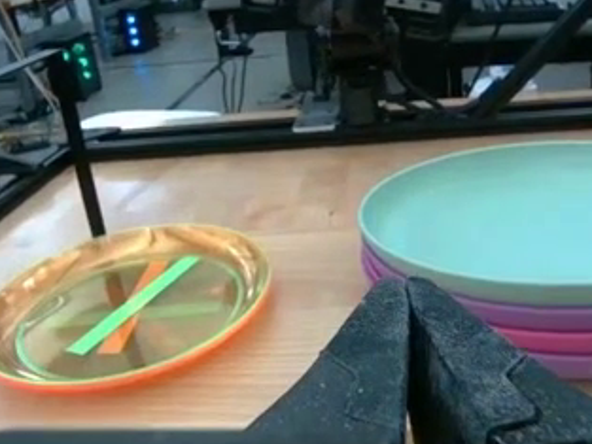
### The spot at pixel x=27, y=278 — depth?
368 mm

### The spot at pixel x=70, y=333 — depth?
342 mm

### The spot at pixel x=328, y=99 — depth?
820 mm

